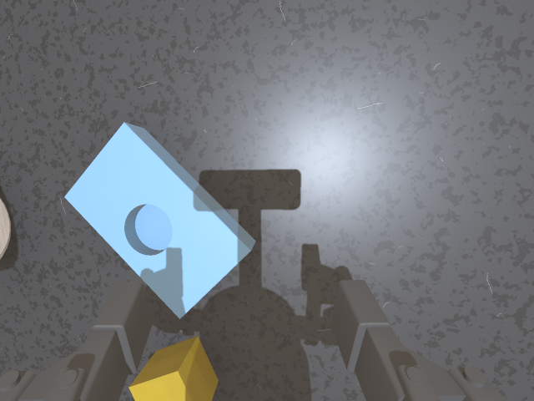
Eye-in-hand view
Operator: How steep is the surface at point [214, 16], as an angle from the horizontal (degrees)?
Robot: 0
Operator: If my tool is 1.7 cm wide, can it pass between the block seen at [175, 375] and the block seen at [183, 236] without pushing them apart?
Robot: Yep
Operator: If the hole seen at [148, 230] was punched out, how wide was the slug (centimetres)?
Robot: 3.4
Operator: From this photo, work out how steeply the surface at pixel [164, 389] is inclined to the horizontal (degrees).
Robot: 0
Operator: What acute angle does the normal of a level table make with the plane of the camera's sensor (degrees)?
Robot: 83
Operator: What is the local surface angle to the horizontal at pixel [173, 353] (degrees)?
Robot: 90
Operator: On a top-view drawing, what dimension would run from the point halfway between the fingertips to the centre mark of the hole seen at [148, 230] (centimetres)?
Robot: 7.3
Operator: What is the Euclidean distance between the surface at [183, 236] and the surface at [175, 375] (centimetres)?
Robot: 8.6
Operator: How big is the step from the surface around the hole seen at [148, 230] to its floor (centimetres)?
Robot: 1.3
